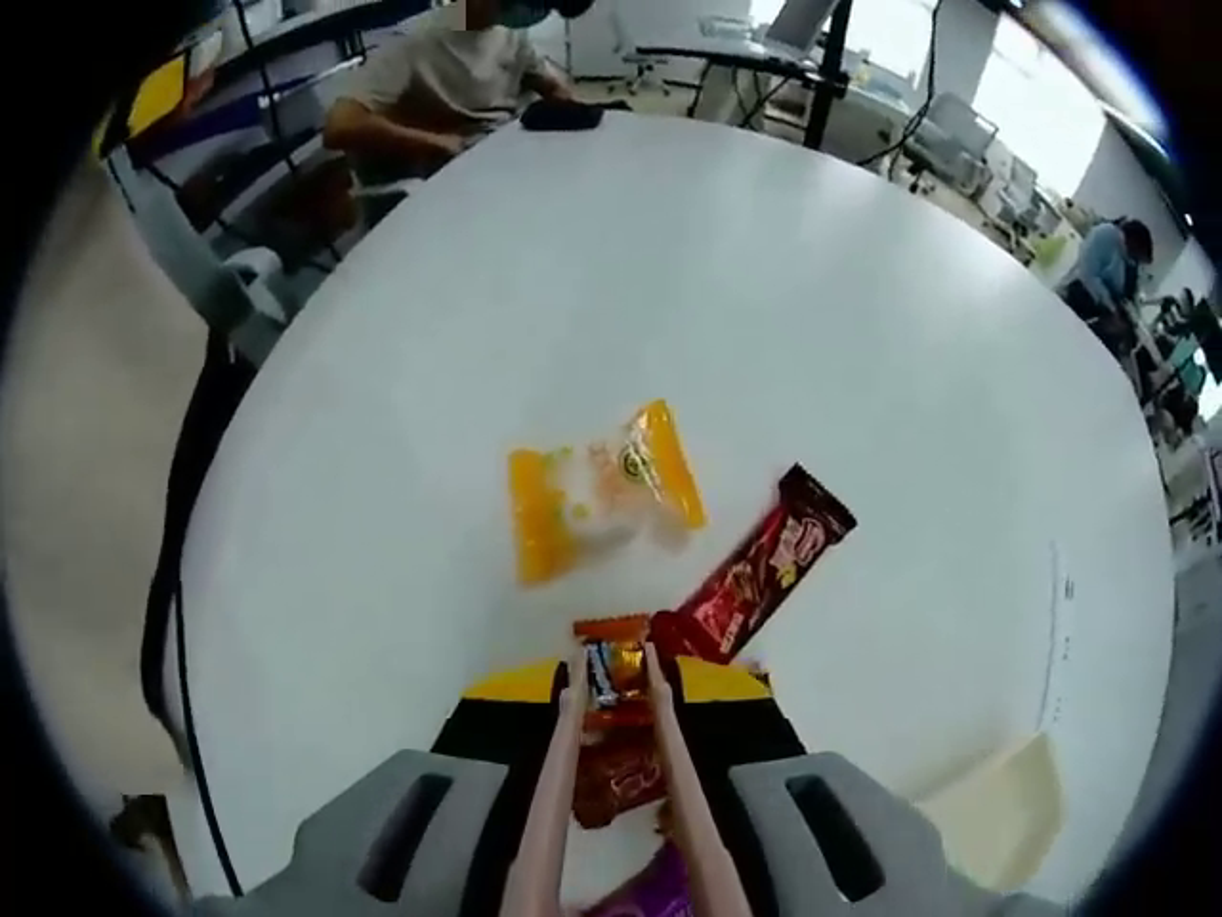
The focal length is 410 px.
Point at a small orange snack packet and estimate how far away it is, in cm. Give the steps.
Location: (583, 501)
Endpoints: (514, 521), (687, 460)
Size in pixels = sqrt((687 - 514)^2 + (521 - 460)^2) = 183 px
Real size: about 6.9 cm
Distance = focal length * real size / size in pixels = 410 * 6.9 / 183 = 15.5 cm
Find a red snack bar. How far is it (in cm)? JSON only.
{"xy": [808, 520], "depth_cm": 14.4}
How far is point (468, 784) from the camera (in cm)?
4.8
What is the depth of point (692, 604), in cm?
13.8
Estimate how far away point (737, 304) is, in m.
0.207
